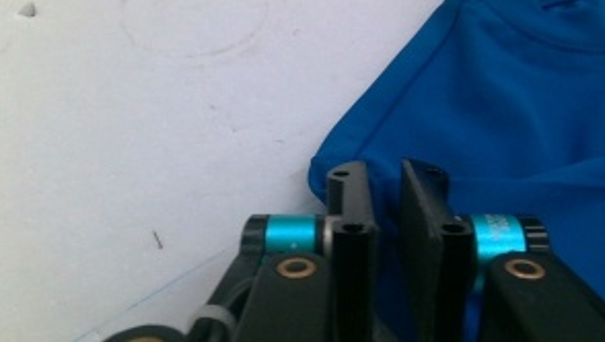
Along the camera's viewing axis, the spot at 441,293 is 77 millimeters out.
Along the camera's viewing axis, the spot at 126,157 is 128 millimeters out.
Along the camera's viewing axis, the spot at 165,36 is 155 millimeters out.
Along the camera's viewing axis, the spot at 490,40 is 141 millimeters out.
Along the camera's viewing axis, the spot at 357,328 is 80 millimeters out.
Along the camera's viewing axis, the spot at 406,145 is 115 millimeters out.
